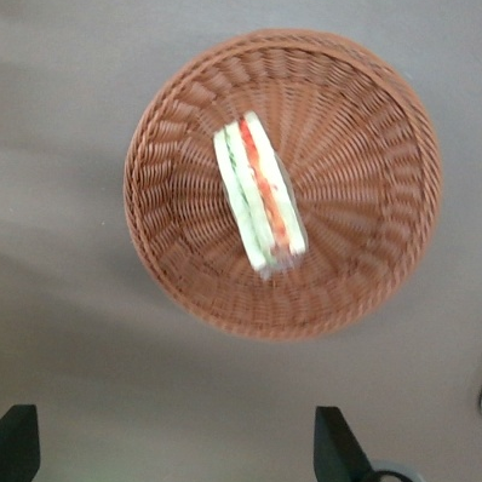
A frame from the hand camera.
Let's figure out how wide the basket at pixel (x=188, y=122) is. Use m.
0.288
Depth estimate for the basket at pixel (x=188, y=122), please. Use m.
0.456
